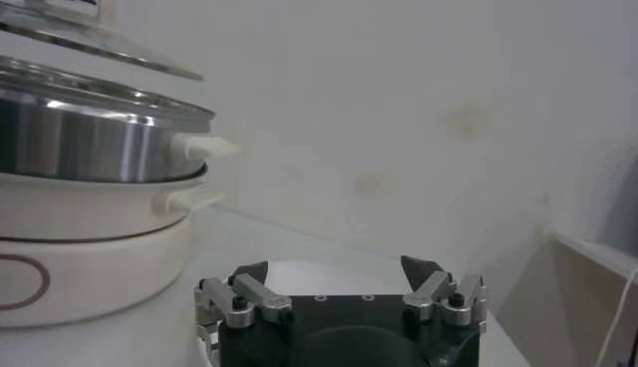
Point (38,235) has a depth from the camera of 10.7 in.
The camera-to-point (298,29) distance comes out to 25.8 in.
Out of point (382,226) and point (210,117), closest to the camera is point (210,117).
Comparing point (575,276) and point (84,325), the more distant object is point (575,276).
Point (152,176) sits 12.3 in from the camera.
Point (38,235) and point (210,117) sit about 7.8 in from each other.
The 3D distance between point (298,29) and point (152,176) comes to 18.7 in.
